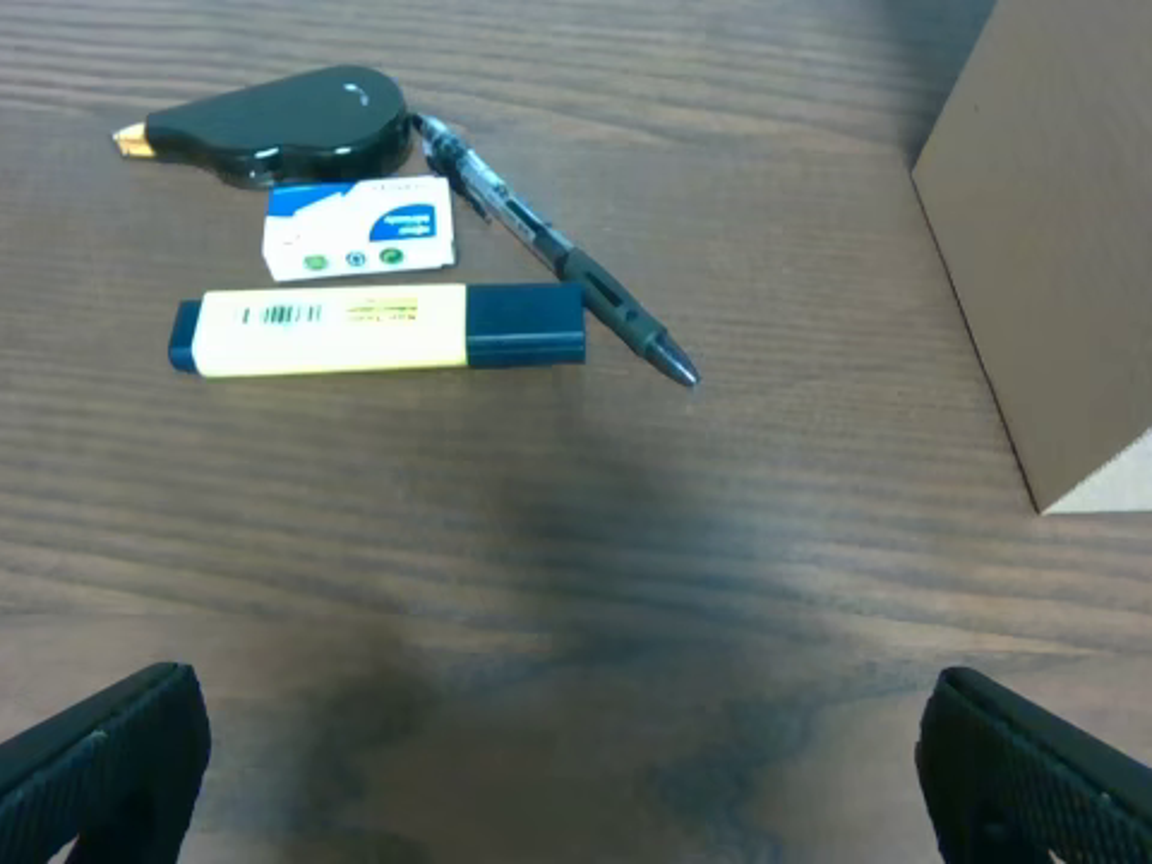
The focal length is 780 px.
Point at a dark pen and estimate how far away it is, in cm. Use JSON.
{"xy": [459, 164], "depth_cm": 25.9}
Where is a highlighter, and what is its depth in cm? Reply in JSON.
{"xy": [282, 332], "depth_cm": 21.4}
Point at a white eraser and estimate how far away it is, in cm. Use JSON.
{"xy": [346, 229], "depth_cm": 23.3}
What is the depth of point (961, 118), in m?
0.24
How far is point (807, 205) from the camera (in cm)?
26.6
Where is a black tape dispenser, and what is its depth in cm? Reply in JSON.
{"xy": [303, 128], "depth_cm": 25.3}
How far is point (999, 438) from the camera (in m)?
0.22
